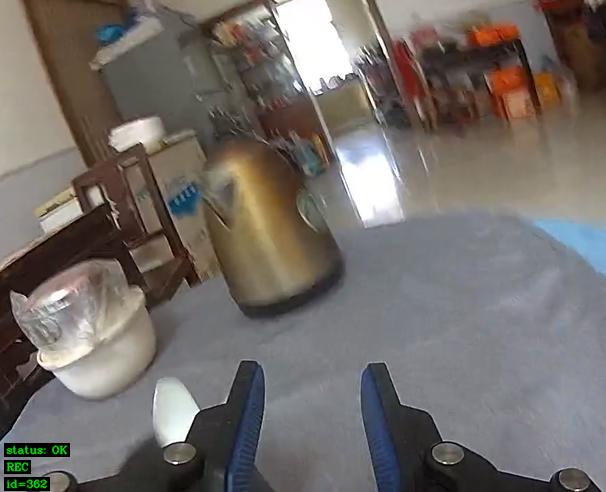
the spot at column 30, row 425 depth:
0.47 m
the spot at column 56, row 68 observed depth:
2.16 m
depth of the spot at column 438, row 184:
2.50 m
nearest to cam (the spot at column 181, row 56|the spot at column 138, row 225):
the spot at column 138, row 225
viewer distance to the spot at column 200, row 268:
2.03 m
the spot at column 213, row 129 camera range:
2.68 m
